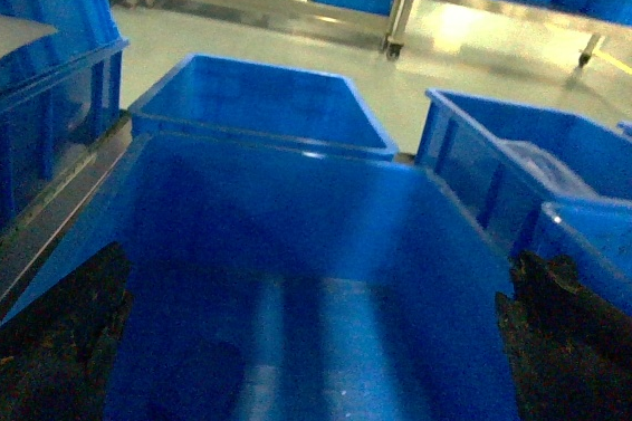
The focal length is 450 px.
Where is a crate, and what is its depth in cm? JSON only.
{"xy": [211, 96], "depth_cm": 91.4}
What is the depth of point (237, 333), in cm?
44.9
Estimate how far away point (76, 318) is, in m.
0.077
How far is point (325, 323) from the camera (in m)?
0.482
